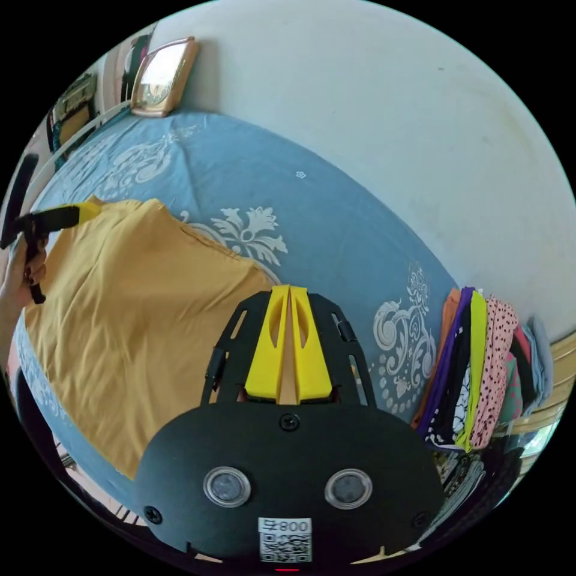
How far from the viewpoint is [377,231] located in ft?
1.375

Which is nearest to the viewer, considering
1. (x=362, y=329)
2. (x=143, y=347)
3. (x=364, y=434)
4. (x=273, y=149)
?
(x=364, y=434)

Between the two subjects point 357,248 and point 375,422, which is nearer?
point 375,422

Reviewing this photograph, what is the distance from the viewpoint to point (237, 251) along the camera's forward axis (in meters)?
0.297

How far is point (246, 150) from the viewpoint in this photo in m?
0.375

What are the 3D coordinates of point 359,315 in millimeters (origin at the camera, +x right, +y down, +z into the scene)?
(143, 47, 332)

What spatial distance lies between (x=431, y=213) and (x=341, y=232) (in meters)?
0.395

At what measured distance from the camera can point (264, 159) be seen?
1.246 ft

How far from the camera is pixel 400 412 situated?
0.294 metres

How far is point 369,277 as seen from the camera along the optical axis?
1.203ft

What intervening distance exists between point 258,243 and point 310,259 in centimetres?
10.7

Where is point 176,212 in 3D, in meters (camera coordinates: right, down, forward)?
(-0.238, -0.168, 0.280)

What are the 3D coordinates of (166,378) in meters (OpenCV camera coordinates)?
(-0.194, 0.133, 0.200)

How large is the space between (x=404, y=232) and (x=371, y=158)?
0.268m

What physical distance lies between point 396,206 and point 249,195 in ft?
1.597

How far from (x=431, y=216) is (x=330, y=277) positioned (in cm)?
48.7

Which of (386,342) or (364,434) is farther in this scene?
(386,342)

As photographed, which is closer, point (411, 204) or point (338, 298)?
point (338, 298)

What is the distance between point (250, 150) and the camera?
379 millimetres

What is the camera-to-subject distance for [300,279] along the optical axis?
0.316 metres

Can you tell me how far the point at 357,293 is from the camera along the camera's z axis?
0.345 meters

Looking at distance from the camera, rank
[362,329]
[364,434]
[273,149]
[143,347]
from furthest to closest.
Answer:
1. [273,149]
2. [362,329]
3. [143,347]
4. [364,434]

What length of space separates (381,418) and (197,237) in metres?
0.332
